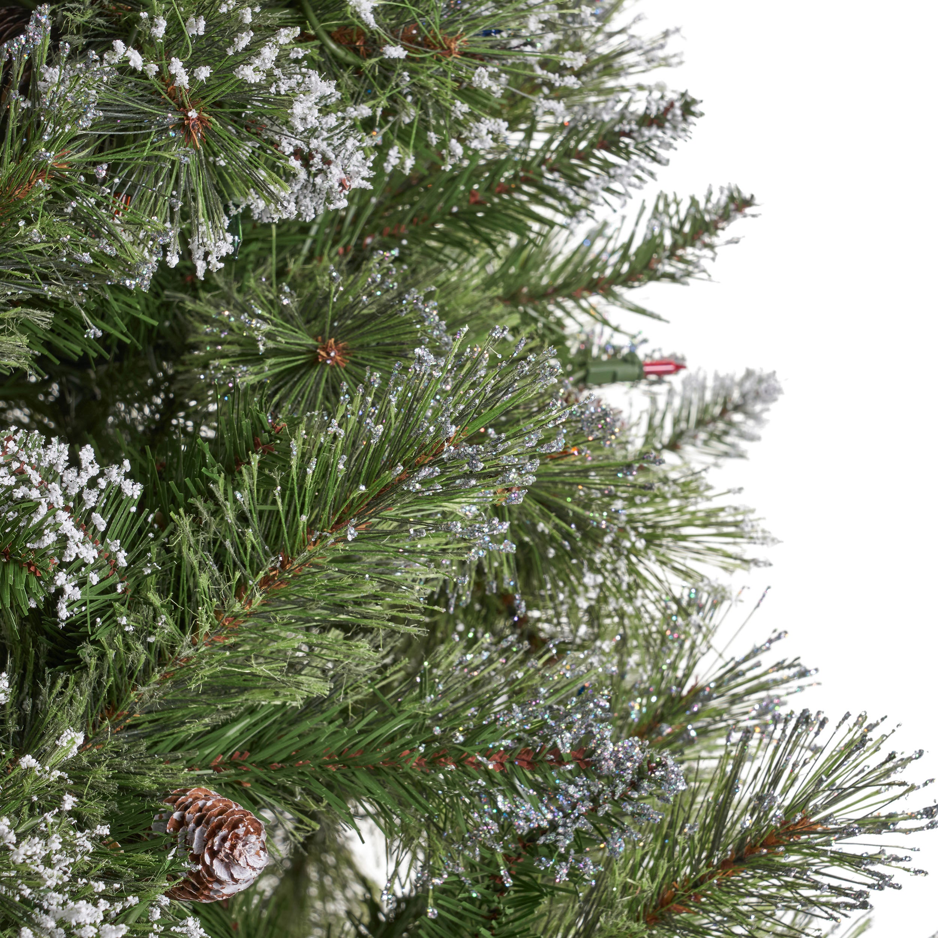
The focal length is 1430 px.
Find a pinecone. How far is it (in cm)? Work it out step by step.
Position in the image: (214, 843)
Edges: (184, 788), (237, 891)
Apparent span = sqrt((237 - 184)**2 + (891 - 788)**2) = 116 px
Physical span ~ 4.3 cm
Distance from the camera = focal length * physical span / apparent span = 1430 * 4.3 / 116 = 53.0 cm
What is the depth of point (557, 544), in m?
0.699
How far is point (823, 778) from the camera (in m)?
0.586
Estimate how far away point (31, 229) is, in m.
0.495
